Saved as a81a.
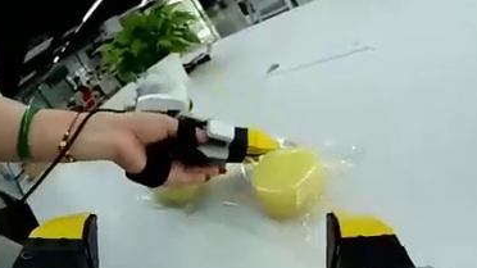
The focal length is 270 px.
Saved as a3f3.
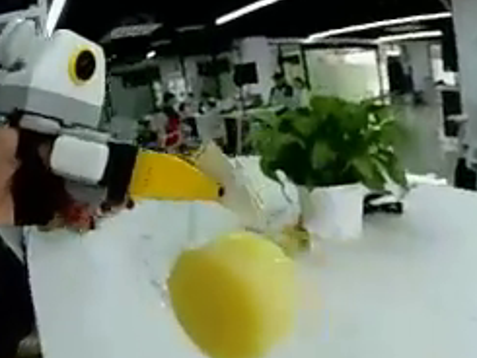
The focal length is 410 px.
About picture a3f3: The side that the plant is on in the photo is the right.
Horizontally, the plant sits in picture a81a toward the left.
